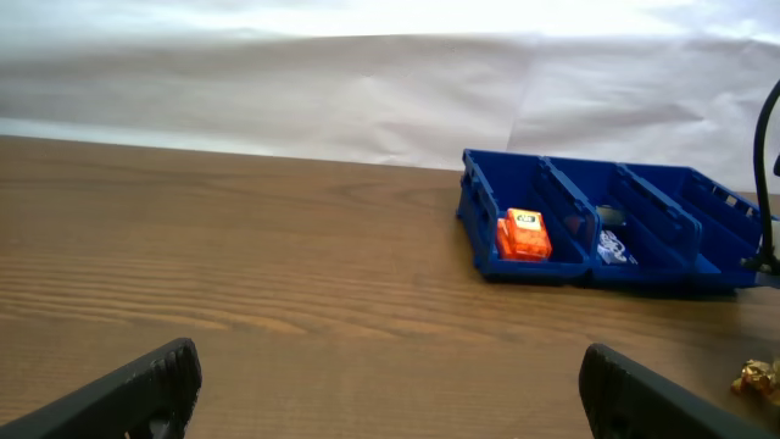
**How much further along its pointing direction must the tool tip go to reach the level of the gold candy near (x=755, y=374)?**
17.0cm

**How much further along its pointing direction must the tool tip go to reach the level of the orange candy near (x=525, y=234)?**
28.3cm

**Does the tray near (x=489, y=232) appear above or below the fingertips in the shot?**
above

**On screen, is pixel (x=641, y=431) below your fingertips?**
yes

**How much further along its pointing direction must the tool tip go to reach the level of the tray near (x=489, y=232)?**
26.8cm

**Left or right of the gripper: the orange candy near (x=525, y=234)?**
right

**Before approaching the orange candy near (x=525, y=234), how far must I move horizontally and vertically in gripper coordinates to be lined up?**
12.6cm to the right, then 11.4cm down

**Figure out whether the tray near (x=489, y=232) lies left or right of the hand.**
right

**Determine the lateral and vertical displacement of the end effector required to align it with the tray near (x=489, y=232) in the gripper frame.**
8.6cm to the right, then 10.4cm down

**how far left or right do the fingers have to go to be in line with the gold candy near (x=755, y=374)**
28.3cm to the right

